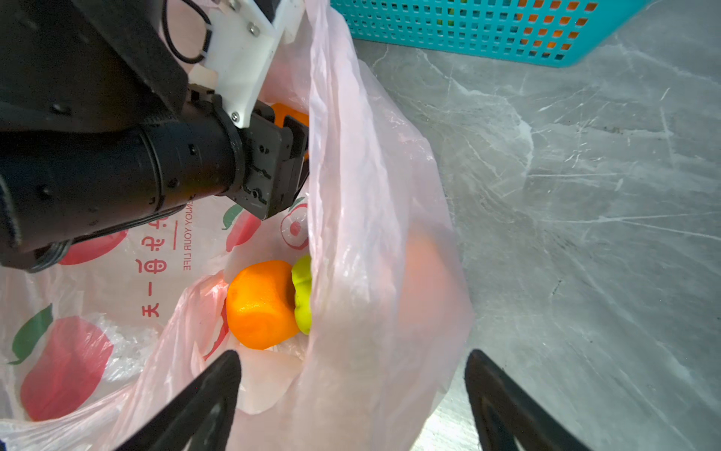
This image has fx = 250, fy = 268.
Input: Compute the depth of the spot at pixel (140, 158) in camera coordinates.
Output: 0.096 metres
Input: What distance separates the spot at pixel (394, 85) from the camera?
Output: 0.289 metres
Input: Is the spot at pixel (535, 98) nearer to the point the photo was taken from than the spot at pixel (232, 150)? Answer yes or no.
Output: no
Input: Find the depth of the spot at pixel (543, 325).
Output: 0.203 metres
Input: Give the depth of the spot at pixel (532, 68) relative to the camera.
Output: 0.248 metres
